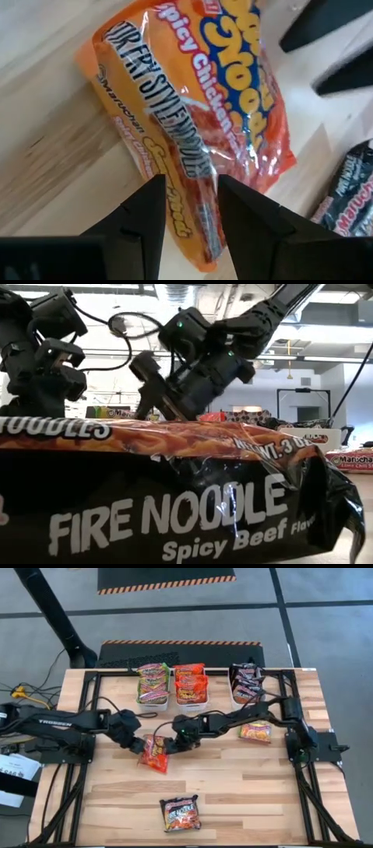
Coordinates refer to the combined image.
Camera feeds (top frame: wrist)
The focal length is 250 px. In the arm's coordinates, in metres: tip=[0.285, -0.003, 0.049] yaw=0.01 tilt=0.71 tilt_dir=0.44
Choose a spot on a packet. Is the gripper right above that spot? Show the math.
Packet: pixel (189, 101)
Spot straight below the gripper: (188, 185)
Offset right in the picture ≈ -0.005 m
Offset up in the picture ≈ 0.037 m
Picture right, in the arm's axes = (cos(yaw), sin(yaw)) = (cos(0.01), sin(0.01)) = (1.000, 0.010)
Picture up, in the arm's axes = (-sin(yaw), cos(yaw)) = (-0.010, 1.000)
Move = offset right × picture right + offset up × picture up = -0.005 × (1.000, 0.010) + 0.037 × (-0.010, 1.000) = (-0.005, 0.037) m
New position = tip + move = (0.285, -0.003) + (-0.005, 0.037) = (0.280, 0.034) m
Length of the move = √((-0.005)² + 0.037²) = 0.037 m
Lined up (within 0.02 m)? 0.037 ≥ 0.02, so no
